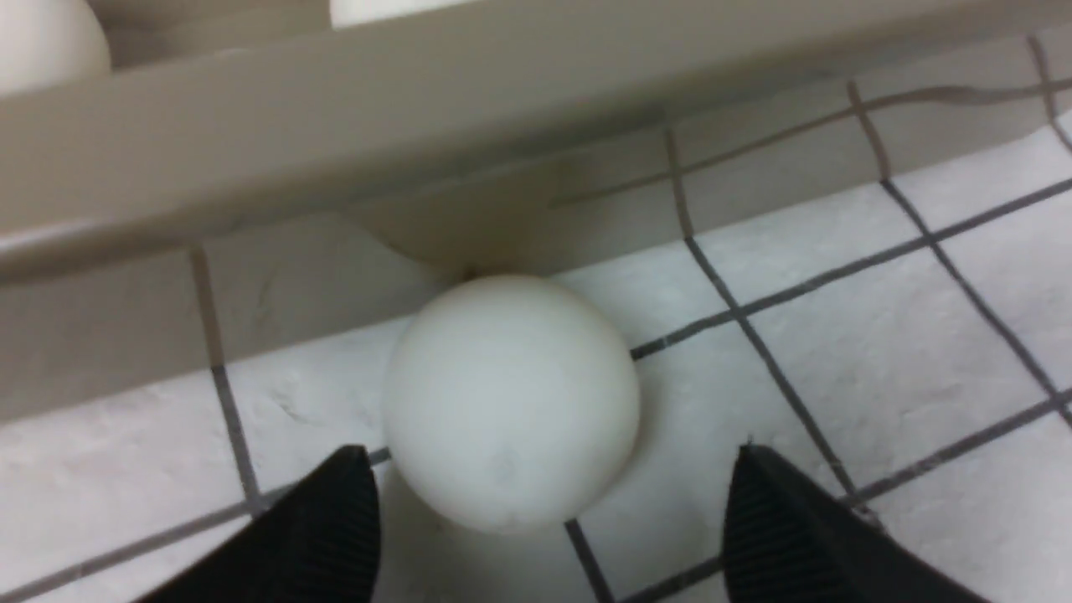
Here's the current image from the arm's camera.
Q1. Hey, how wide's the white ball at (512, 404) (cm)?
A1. About 4.0 centimeters

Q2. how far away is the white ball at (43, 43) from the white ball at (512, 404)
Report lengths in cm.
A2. About 11.1 centimeters

